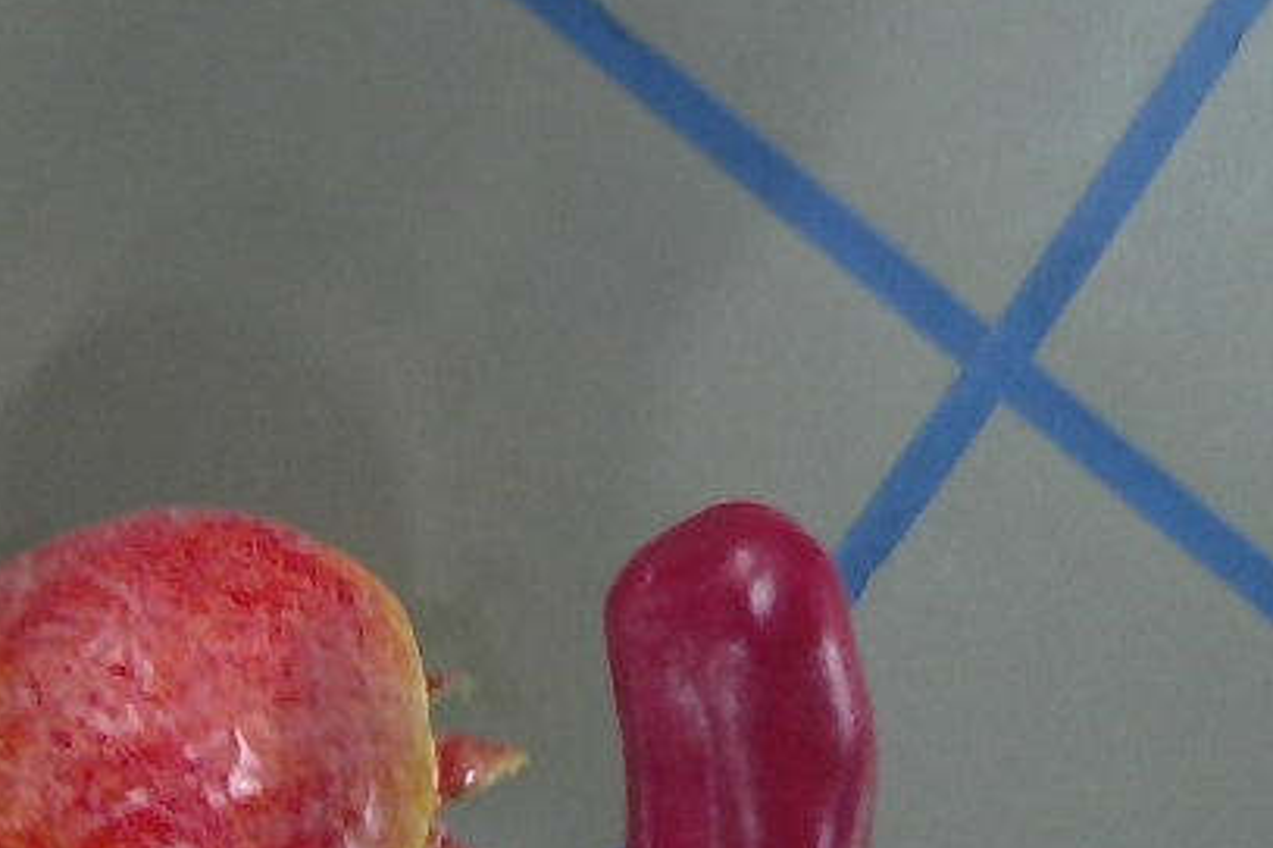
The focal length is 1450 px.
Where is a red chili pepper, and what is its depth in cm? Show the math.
Position in the image: (739, 802)
Edges: (627, 782), (874, 782)
Size in pixels = 874 - 627 = 247 px
Physical size ≈ 2.5 cm
Depth = focal length · physical size / size in pixels = 1450 · 2.5 / 247 = 14.7 cm
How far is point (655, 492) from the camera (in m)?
0.265
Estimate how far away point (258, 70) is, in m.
0.258
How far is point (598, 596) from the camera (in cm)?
26.2
